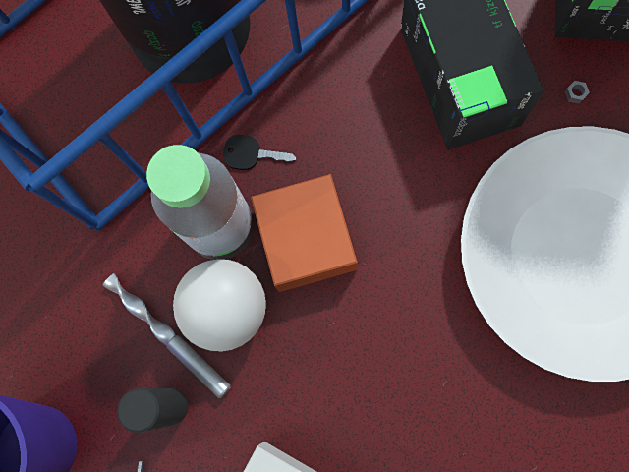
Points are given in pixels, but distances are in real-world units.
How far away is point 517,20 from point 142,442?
1.255ft

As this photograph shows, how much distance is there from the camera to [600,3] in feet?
1.44

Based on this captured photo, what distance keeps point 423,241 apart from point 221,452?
18.8cm

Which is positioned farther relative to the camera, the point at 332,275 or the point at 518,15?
the point at 518,15

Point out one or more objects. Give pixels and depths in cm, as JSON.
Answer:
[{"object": "nut", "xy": [581, 88], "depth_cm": 47.2}, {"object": "cylinder", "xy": [151, 409], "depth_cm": 37.6}, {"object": "block", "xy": [304, 233], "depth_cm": 43.3}, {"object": "key", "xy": [249, 152], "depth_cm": 47.5}]

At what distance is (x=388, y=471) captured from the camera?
0.43 meters

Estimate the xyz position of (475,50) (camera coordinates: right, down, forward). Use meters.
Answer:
(0.098, -0.113, 0.422)

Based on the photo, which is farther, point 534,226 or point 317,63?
point 317,63

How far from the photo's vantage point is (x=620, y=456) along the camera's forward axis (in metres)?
0.42

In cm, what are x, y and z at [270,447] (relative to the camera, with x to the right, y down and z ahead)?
(-2.7, 13.0, 42.4)

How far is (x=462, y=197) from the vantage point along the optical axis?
1.522ft

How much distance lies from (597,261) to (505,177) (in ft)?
0.26

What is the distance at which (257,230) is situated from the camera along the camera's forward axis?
0.47 metres

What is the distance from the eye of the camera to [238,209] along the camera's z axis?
405 millimetres

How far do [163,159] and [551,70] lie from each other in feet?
0.93

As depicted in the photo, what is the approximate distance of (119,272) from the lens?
18.34 inches

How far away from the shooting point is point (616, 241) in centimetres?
44.8

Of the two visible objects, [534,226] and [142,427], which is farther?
[534,226]
